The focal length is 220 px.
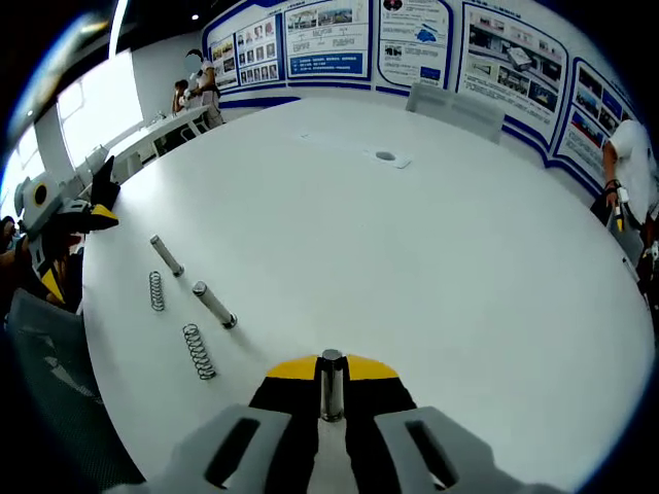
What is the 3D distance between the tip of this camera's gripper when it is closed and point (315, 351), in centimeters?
4.2

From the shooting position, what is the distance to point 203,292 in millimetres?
131

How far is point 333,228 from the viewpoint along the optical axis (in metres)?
0.251

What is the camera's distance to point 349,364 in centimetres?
9.0

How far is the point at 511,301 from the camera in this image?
18.0 cm

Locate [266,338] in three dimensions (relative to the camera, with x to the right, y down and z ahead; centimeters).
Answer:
(-5.6, 7.0, 16.6)

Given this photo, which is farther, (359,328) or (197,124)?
(197,124)

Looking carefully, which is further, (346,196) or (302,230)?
(346,196)

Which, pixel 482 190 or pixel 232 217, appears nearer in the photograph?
pixel 232 217

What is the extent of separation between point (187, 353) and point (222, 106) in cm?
457.3

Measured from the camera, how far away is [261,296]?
0.633 ft

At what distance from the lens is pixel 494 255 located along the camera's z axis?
223 mm

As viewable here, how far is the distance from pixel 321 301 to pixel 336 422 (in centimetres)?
10.6

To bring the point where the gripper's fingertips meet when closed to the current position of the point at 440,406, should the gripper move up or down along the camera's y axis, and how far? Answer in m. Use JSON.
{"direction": "down", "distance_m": 0.056}

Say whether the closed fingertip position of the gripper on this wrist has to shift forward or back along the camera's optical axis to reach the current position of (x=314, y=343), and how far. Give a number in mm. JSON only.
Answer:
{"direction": "forward", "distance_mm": 39}

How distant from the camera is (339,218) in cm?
26.3

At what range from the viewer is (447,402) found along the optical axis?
0.410ft

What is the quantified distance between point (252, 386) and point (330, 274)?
4.92 inches

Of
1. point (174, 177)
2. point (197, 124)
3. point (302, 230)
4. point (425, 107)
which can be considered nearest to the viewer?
point (302, 230)

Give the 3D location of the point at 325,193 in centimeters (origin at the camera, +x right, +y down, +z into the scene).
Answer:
(-1.1, -8.6, 29.8)

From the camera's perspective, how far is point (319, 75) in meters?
1.830

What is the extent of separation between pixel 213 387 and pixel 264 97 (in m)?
3.475

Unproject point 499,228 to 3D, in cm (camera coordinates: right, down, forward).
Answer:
(25.1, -3.9, 25.7)

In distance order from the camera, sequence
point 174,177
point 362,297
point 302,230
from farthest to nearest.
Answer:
point 174,177, point 302,230, point 362,297

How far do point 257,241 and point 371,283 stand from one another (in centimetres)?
13.5

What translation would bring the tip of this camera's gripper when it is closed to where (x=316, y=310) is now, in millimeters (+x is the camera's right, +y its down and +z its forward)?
(-19, -14, 59)

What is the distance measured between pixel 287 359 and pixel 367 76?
2365mm
